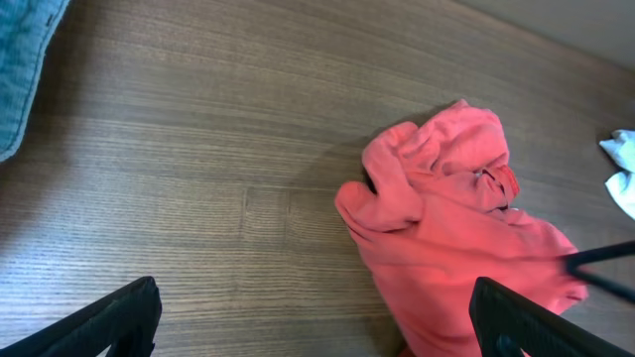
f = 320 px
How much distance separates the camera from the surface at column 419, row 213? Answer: around 24.6 cm
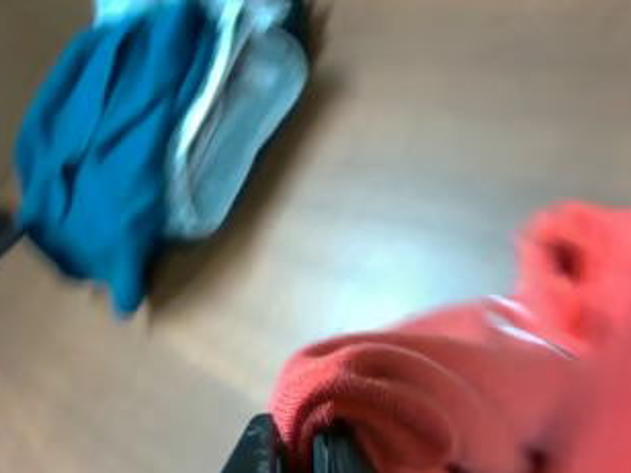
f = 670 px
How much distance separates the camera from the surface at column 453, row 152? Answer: around 45.3 cm
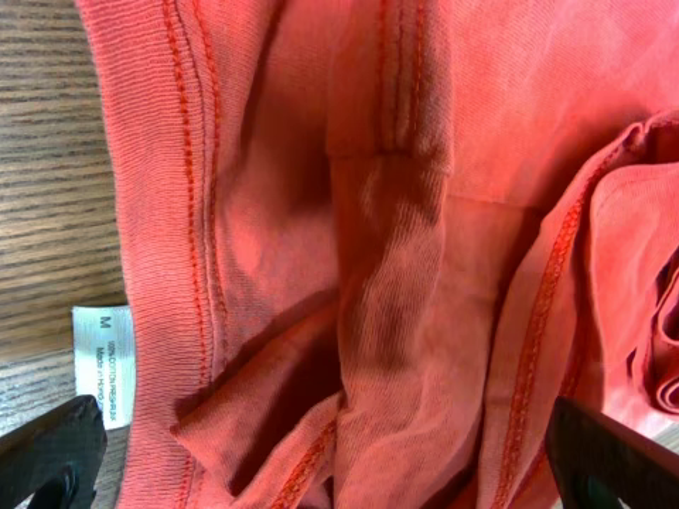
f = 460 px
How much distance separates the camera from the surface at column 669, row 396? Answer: around 22.8 cm
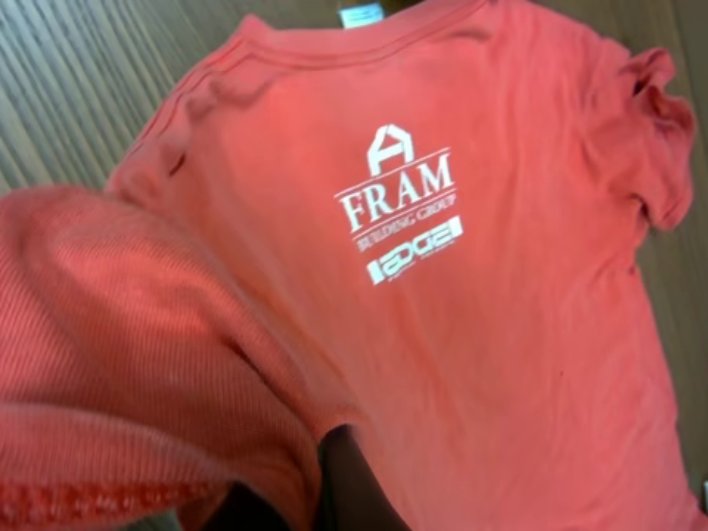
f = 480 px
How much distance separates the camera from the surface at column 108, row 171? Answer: around 24.0 cm
